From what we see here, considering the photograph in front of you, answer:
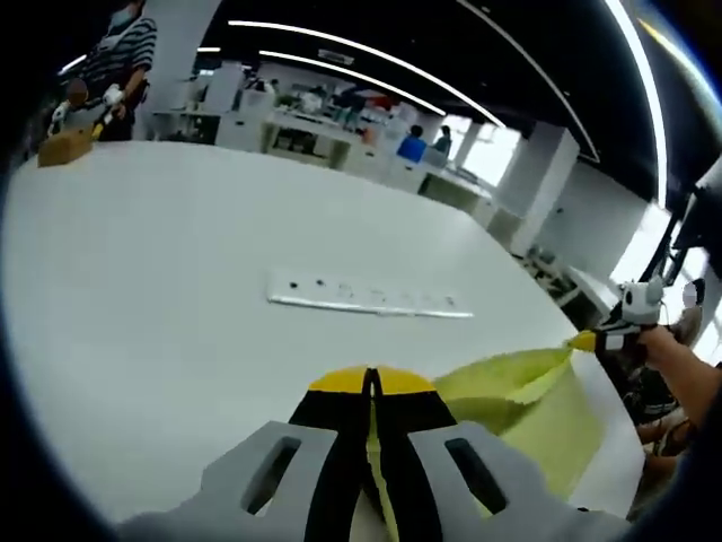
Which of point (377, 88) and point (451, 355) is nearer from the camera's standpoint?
point (451, 355)

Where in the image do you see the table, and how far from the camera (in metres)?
(169, 294), 0.174 metres

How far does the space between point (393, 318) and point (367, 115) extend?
5.996m

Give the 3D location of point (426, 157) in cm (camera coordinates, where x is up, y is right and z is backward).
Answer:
(149.8, 76.2, -298.2)

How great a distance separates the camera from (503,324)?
0.350 metres

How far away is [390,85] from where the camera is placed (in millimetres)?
4528

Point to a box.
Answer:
(64, 145)

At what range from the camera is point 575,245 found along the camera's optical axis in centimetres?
303.3

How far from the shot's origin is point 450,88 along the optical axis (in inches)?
139.27

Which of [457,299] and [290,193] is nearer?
[457,299]

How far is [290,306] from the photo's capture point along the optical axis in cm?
23.3

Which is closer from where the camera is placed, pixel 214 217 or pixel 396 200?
pixel 214 217

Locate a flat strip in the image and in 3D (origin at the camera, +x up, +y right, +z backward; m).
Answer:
[367, 297], at (-0.036, -0.005, -0.288)

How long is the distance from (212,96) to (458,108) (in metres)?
5.774

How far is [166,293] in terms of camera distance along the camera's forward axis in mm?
173

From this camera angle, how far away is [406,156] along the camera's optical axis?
7.109 feet

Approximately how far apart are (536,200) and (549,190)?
373 mm

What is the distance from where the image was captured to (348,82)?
15.203 ft

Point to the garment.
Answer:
(513, 390)

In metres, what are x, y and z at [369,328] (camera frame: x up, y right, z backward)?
(-0.065, -0.002, -0.250)

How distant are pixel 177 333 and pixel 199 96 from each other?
2.256 metres
